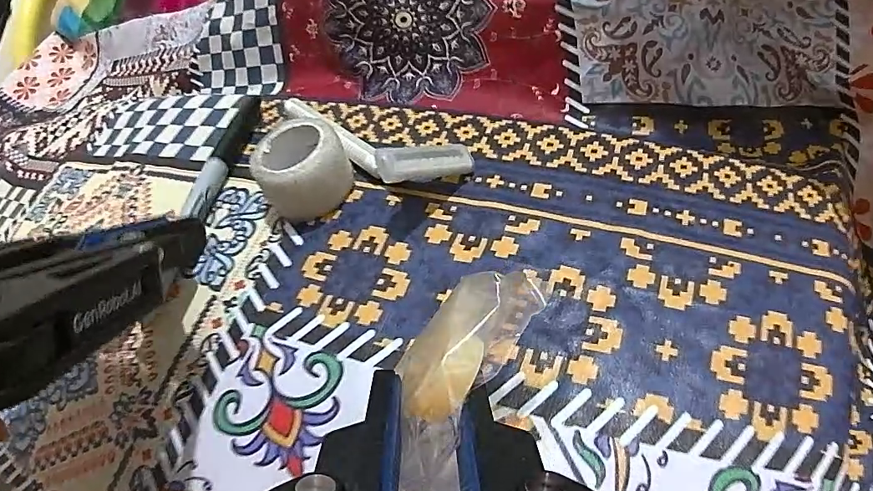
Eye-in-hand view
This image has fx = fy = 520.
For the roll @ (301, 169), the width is 3.5 cm.
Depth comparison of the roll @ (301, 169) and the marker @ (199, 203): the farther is the marker.
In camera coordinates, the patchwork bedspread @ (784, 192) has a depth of 15.8 cm.
